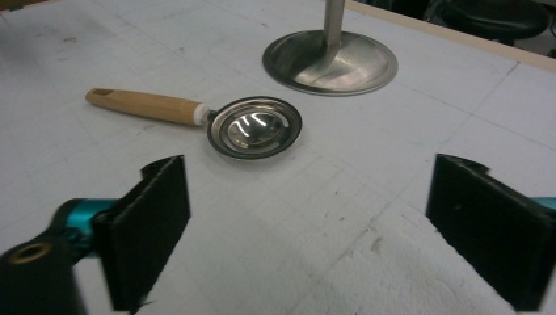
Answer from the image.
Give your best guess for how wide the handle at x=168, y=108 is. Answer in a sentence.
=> That'd be about 0.019 meters.
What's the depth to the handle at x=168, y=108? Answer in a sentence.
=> It's roughly 0.229 meters from the lens.
